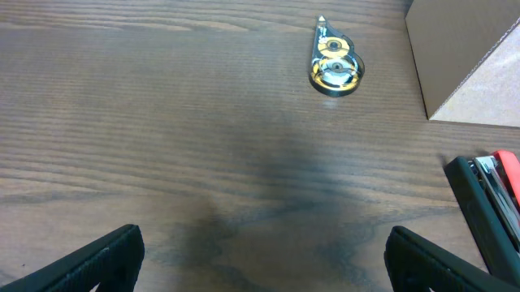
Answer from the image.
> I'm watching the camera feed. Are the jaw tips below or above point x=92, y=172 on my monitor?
In the image, the jaw tips are below point x=92, y=172.
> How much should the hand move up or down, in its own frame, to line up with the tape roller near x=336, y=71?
Move 0.030 metres up.
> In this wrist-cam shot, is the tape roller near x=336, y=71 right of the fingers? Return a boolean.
True
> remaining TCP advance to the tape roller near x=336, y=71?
About 0.162 metres along the axis.
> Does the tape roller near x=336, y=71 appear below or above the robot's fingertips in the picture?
The tape roller near x=336, y=71 appears above the robot's fingertips in the picture.
